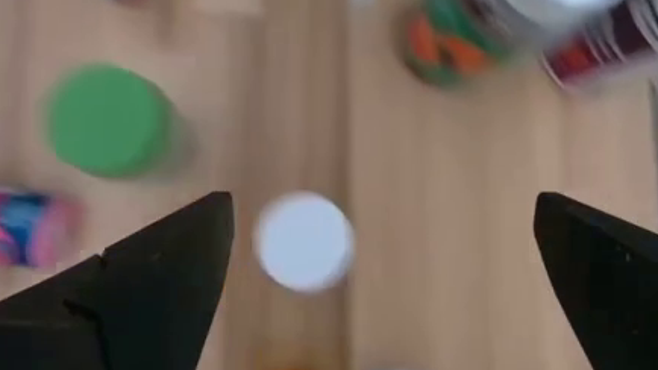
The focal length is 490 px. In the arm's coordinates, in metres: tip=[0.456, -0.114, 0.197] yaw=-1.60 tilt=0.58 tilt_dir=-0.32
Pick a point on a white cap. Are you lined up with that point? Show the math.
White cap: pixel (303, 238)
Where the gripper would land: (316, 217)
Offset right in the picture ≈ -0.006 m
Offset up in the picture ≈ -0.010 m
Picture right, in the arm's axes = (cos(yaw), sin(yaw)) = (cos(-1.60), sin(-1.60)) = (-0.029, -1.000)
Picture up, in the arm's axes = (-sin(yaw), cos(yaw)) = (1.000, -0.029)
Move = offset right × picture right + offset up × picture up = -0.006 × (-0.029, -1.000) + (-0.010) × (1.000, -0.029) = (-0.010, 0.006) m
New position = tip + move = (0.456, -0.114) + (-0.010, 0.006) = (0.446, -0.108) m
Length of the move = √((-0.010)² + 0.006²) = 0.012 m
Lined up (within 0.02 m)? 0.012 < 0.02, so yes
